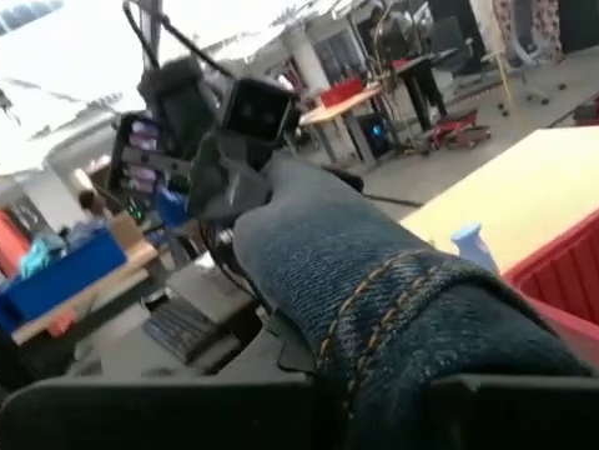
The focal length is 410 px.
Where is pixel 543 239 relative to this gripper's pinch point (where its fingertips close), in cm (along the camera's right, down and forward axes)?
(52.4, 1.2, 78.9)

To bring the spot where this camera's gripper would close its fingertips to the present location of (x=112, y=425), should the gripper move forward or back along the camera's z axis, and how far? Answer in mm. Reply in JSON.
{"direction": "back", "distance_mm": 73}

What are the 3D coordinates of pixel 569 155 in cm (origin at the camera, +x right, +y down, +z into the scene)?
(77.7, -19.9, 119.0)

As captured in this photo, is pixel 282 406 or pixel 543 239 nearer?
pixel 282 406

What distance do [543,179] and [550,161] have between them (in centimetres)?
11.1

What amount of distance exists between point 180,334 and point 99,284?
31.41 inches

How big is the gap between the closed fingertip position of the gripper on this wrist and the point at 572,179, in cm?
119.2

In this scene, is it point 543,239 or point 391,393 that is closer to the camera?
point 391,393

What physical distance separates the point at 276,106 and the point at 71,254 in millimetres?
1766

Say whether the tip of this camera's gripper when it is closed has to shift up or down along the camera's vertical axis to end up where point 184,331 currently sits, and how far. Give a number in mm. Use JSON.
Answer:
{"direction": "down", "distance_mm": 310}

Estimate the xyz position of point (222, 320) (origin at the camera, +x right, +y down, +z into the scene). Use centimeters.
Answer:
(-21.1, 26.1, 110.0)

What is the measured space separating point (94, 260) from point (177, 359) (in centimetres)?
93.8

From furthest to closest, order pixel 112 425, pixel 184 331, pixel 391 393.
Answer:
pixel 184 331 → pixel 391 393 → pixel 112 425

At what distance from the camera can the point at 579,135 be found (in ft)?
4.166

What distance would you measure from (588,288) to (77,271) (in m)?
1.857

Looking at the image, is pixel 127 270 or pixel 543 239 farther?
pixel 127 270

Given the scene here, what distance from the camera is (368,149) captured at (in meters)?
5.158

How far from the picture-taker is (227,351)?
3.547ft

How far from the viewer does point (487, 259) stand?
2.142ft

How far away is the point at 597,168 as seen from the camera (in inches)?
41.65

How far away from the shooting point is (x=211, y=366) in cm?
104.4

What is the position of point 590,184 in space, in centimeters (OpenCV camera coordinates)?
(70.7, -9.8, 100.5)

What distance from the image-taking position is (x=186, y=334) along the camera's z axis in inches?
47.48

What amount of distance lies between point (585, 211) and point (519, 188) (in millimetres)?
250

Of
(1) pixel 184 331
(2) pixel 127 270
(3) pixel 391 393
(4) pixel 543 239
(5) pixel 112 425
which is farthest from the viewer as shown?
(2) pixel 127 270

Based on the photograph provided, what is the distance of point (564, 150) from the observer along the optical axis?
1227 mm

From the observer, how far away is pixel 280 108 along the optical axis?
341mm
